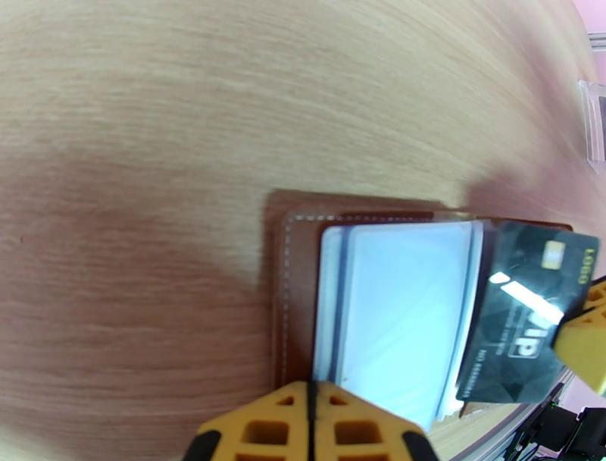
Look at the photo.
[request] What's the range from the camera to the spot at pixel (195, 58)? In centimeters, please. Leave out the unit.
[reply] 6.7
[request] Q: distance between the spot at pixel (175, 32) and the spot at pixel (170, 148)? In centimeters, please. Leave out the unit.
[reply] 3.1
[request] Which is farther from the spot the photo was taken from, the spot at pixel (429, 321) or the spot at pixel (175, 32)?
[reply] spot at pixel (429, 321)
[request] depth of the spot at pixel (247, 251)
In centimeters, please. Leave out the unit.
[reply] 8.1
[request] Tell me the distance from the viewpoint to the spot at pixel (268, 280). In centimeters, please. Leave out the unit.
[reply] 8.5
